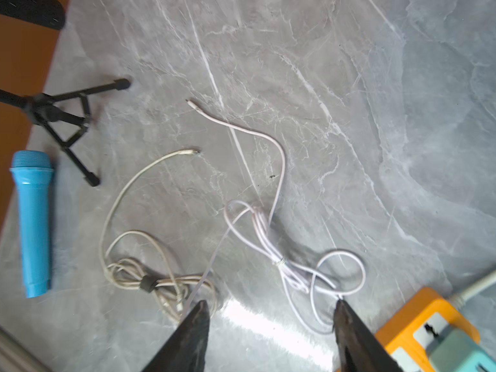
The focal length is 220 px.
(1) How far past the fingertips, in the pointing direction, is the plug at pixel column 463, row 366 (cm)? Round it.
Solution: 3 cm
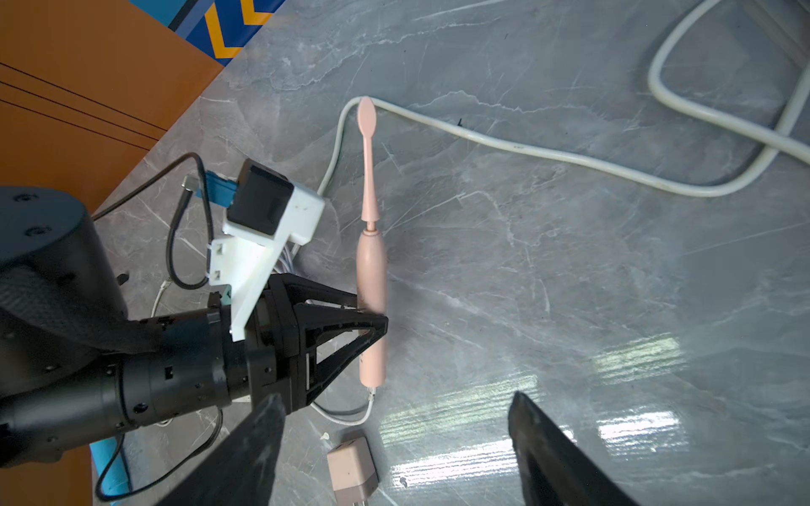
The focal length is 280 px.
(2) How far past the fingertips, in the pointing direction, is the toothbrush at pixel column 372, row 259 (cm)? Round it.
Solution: 13 cm
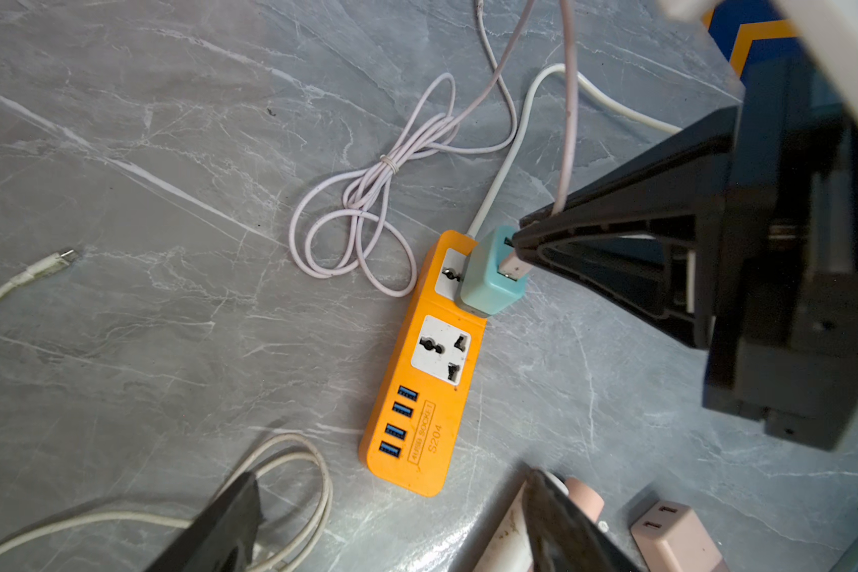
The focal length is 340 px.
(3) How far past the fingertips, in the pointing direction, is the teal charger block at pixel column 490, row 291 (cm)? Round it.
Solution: 12 cm
